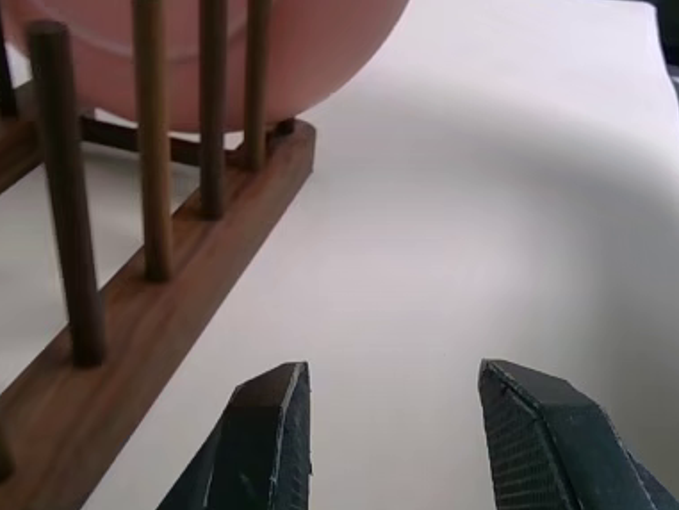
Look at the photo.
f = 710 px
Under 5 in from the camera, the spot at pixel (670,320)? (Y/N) N.
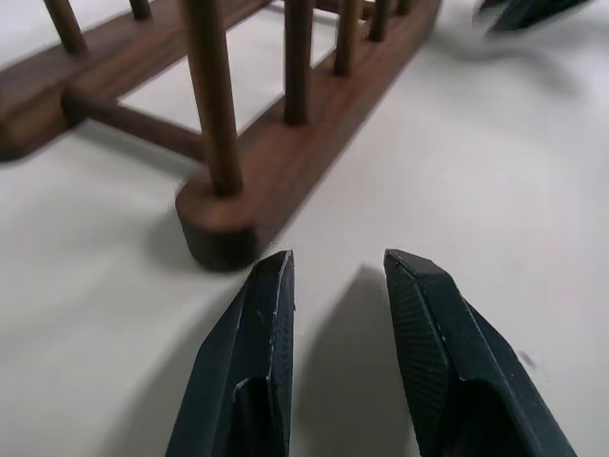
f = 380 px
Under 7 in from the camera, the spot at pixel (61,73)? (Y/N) Y.
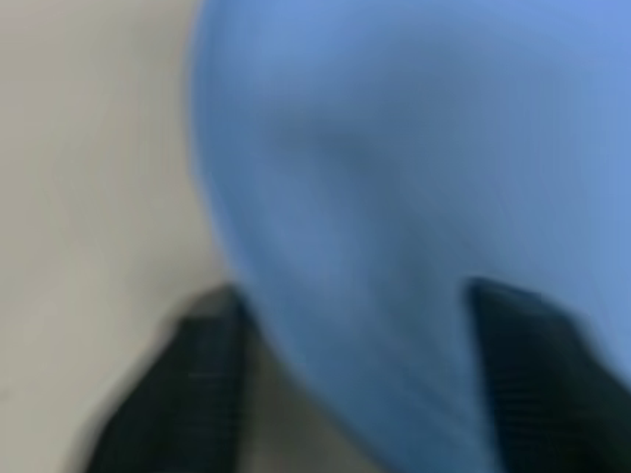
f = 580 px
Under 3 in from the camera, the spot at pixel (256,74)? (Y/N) N.
